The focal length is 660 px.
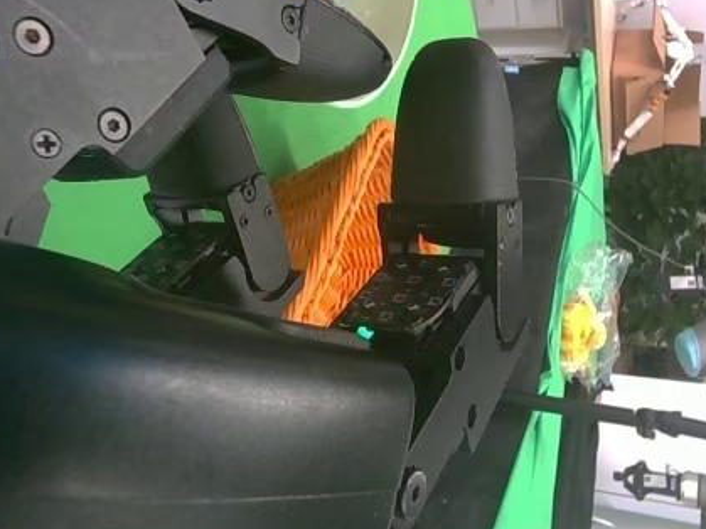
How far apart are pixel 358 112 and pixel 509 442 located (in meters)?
0.58

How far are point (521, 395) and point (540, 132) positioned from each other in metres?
0.55

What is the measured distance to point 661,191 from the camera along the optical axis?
413.7 centimetres

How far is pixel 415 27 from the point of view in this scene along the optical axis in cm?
69.3

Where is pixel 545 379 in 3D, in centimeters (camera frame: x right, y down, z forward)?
(30.3, 18.2, 102.3)

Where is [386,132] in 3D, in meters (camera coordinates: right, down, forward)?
(0.024, -0.092, 0.449)

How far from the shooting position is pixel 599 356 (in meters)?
1.19

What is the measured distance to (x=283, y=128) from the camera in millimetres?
494

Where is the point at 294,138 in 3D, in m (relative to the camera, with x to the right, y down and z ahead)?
(-0.045, -0.097, 0.507)

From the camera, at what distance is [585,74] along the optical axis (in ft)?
4.44

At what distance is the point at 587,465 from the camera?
4.293 ft

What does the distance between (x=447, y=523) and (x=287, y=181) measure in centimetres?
62.9

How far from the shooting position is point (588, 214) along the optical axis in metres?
1.25

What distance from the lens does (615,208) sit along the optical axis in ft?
14.27

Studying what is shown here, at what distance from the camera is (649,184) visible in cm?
413.8
